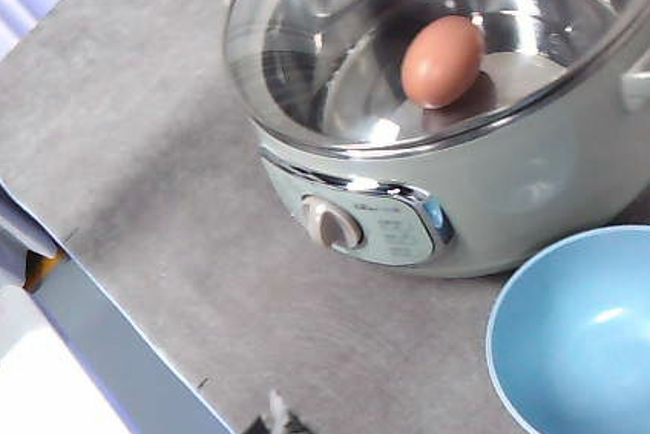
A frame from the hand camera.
> Please report the distance between the fingertips and the lid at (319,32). Answer in centimetres.
The gap from the gripper tips to the lid is around 37.6 cm.
> Camera view: the brown egg left or right of the gripper?
To reach the brown egg, the hand has to go right.
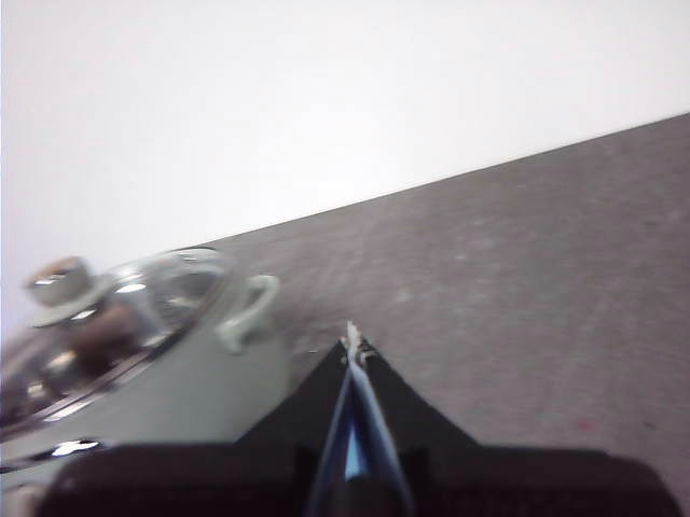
> Please report the distance between the fingertips and the lid. Answer in centimetres.
The gap from the gripper tips to the lid is around 32.6 cm.
